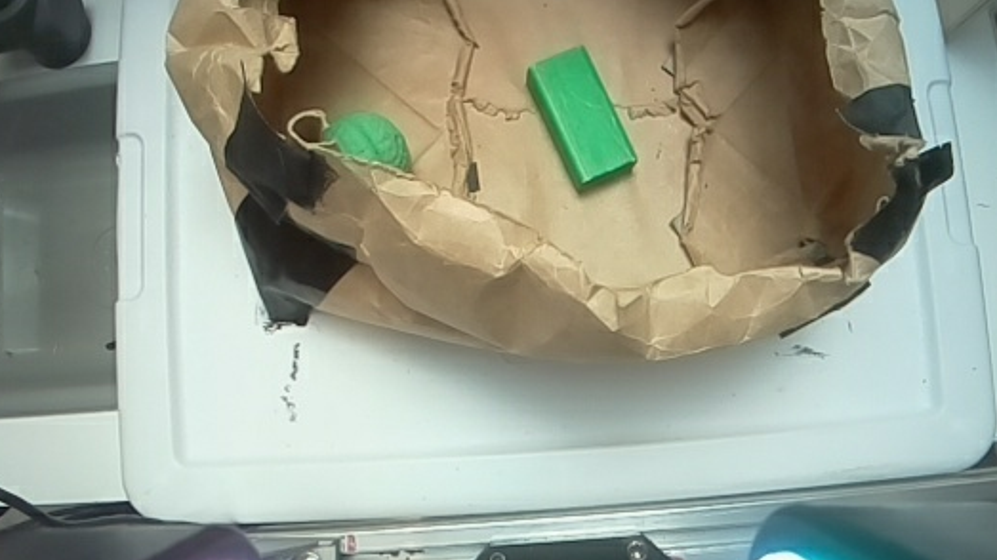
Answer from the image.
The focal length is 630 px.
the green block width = 1.3 inches.
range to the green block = 11.3 inches.
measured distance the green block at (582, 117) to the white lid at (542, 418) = 5.5 inches.
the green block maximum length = 2.6 inches.
